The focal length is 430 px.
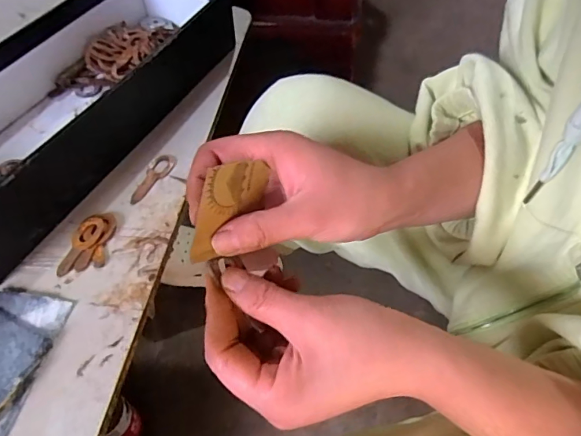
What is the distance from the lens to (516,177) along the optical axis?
12.53 inches

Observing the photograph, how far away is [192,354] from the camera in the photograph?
0.729 m

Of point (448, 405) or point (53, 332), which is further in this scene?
point (53, 332)

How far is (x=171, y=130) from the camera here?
0.417 m

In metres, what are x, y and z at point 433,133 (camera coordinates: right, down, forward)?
(0.121, -0.071, 0.362)

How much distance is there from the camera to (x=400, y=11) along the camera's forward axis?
4.347ft

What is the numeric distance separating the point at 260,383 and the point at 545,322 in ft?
0.696

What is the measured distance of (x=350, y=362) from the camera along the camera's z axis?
214 millimetres

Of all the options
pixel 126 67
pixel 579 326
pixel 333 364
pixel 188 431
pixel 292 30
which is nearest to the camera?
pixel 333 364

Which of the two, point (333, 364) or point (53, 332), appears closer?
point (333, 364)

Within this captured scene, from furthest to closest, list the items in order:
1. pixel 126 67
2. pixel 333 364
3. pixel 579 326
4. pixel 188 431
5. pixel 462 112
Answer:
pixel 188 431, pixel 126 67, pixel 462 112, pixel 579 326, pixel 333 364

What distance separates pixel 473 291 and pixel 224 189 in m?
0.267

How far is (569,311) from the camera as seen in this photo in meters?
0.324

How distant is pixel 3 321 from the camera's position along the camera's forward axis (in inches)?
11.76

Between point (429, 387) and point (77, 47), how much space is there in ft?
1.483

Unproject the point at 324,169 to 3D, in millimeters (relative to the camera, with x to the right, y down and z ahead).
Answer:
(20, -28, 252)

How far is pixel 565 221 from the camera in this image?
0.298m

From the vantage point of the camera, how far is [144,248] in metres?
0.340

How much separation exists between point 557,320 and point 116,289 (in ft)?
1.018

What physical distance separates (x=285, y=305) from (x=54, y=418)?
0.533ft

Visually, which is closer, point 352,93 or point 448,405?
point 448,405

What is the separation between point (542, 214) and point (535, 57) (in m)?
0.111

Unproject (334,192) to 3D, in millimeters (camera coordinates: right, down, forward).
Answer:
(26, -14, 250)
